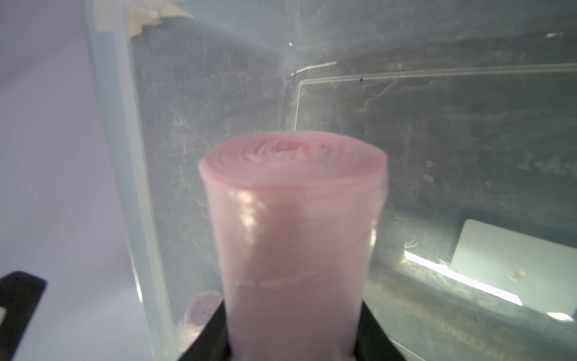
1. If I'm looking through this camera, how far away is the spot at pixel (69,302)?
0.407m
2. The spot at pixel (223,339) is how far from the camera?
0.065m
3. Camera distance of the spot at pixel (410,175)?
0.104m
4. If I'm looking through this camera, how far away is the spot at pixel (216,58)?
0.166m
